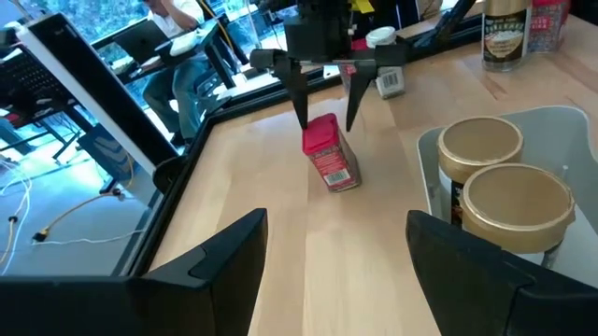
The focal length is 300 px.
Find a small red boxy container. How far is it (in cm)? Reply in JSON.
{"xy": [327, 148], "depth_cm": 35.6}
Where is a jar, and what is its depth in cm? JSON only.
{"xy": [518, 199], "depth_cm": 18.7}
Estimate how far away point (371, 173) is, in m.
0.407
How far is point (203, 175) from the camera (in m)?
0.557
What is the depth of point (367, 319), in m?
0.276
